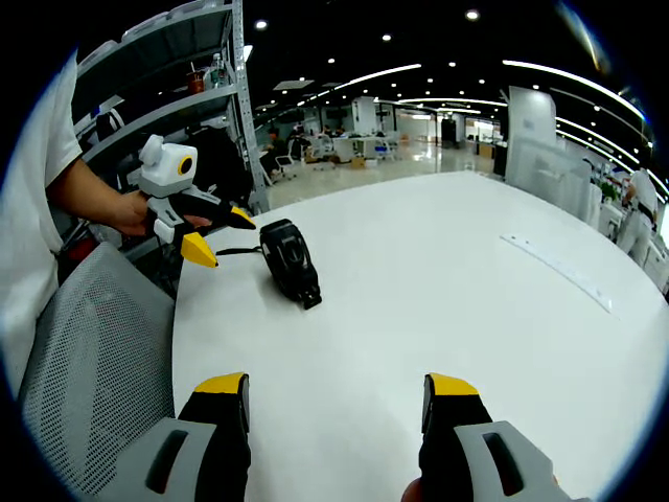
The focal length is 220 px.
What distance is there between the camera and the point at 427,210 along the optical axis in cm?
45.3

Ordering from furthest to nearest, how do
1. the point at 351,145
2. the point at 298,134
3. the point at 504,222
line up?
the point at 298,134
the point at 351,145
the point at 504,222

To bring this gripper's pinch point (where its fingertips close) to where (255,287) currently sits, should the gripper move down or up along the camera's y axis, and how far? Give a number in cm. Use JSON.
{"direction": "up", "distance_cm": 2.8}

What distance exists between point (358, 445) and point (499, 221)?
19.85 inches

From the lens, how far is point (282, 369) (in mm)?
189

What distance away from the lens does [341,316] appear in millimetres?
240

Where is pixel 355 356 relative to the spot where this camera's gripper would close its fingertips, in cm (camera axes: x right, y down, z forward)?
(1.3, 2.6, 7.1)

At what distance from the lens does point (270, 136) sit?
432.4 cm

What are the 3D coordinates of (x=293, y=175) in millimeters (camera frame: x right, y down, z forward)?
(-875, -1741, 4048)

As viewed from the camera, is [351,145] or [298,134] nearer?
[351,145]

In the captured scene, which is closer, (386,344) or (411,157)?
(386,344)

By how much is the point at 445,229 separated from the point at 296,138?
17.010ft

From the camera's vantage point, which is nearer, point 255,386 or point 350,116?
point 255,386

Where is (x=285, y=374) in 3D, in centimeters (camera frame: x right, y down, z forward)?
(-4.8, 10.4, 18.5)

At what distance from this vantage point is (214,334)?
0.767 ft

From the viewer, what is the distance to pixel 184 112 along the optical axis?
66.5cm

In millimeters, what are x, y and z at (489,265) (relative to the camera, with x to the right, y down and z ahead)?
(234, 2, 283)

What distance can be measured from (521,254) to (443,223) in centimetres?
17.0

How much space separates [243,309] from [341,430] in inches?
7.68

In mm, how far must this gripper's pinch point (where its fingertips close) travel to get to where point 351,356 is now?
77

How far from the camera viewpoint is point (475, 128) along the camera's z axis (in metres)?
4.05

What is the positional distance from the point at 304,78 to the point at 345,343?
5.57 metres

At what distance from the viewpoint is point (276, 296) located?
28.3 centimetres

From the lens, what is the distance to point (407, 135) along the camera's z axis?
15.450ft

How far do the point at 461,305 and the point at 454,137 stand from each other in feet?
19.90

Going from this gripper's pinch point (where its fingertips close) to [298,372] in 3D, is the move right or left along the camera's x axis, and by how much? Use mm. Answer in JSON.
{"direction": "left", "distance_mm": 41}

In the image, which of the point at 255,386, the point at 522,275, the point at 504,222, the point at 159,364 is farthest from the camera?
the point at 504,222
